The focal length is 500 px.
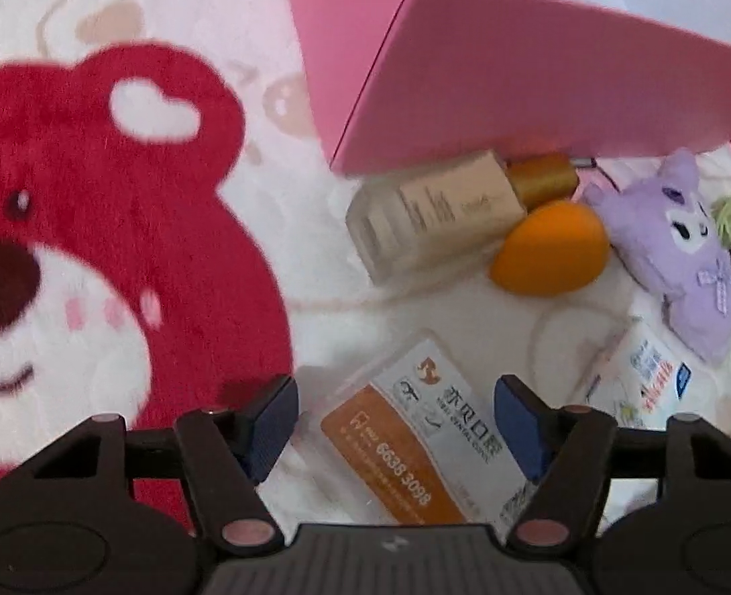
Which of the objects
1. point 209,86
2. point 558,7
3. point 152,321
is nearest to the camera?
point 558,7

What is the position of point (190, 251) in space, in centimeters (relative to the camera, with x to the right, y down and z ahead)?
(-6.1, -1.6, 16.8)

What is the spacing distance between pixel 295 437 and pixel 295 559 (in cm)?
10.3

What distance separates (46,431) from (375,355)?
0.380 feet

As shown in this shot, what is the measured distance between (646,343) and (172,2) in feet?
0.860

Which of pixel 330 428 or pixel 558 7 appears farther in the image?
pixel 330 428

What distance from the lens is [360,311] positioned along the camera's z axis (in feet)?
0.597

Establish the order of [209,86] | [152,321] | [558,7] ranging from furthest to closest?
1. [209,86]
2. [152,321]
3. [558,7]

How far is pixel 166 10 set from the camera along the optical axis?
193mm

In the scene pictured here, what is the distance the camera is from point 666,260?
0.616 feet

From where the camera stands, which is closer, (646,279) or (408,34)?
(408,34)

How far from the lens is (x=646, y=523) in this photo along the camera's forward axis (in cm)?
5.8

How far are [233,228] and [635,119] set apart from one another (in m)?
0.179

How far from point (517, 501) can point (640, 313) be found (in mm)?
108

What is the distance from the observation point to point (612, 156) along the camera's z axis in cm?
23.8

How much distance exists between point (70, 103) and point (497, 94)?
164 millimetres

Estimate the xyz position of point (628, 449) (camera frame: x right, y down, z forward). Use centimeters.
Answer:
(5.2, 3.0, 8.7)

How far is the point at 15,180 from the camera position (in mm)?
152

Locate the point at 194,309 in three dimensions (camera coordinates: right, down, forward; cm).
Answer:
(-5.7, 0.4, 16.2)

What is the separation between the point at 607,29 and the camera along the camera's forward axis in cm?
12.4

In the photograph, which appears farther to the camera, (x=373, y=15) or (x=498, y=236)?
(x=498, y=236)

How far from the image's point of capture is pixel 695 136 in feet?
0.759

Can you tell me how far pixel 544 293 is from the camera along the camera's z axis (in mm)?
198
